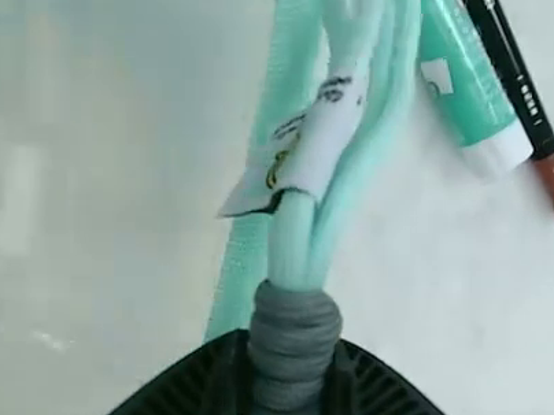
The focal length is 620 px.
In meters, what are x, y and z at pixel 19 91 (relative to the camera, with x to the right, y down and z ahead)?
(-0.084, -0.038, 0.212)

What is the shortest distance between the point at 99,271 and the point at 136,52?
7.8cm

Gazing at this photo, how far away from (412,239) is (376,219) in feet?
0.05

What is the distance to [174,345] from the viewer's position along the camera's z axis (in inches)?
9.17

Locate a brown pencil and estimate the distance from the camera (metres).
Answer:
(512, 70), 0.192 metres

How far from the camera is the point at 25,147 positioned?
216 millimetres

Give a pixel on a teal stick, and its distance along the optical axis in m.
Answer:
(466, 80), 0.186 m

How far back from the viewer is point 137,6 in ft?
0.67

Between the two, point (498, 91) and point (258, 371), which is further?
point (498, 91)

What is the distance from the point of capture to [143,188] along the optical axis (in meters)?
0.22

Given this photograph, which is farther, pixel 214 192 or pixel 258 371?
pixel 214 192

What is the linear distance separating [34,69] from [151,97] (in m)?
0.04

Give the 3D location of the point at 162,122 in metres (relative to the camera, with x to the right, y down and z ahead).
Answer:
(-0.038, -0.028, 0.213)

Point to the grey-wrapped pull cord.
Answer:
[292,338]

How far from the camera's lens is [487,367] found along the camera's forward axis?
23.0 cm

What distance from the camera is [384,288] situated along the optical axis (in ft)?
0.74

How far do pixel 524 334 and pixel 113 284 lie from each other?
0.506 feet

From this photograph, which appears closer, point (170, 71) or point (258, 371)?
point (258, 371)

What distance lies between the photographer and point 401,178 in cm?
21.4

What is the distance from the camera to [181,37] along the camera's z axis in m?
0.21
